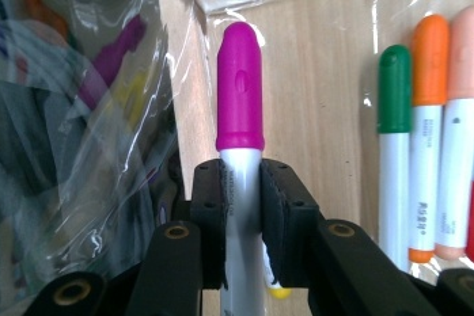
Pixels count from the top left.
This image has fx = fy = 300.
More than 3 cm wide: is that true of the magenta-capped marker at x=241, y=134? Write 1 for yes and 0 for no. Answer: 0
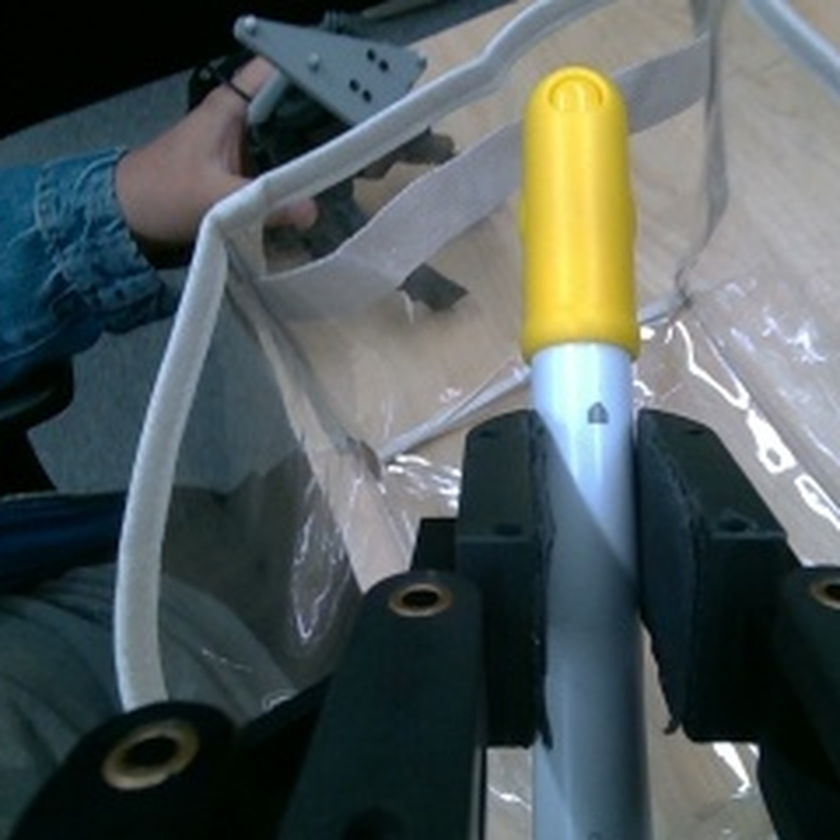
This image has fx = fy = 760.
More than 4.1 cm wide: is that true of the yellow cap at x=575, y=131? Write 1 for yes and 0 for no. Answer: 0
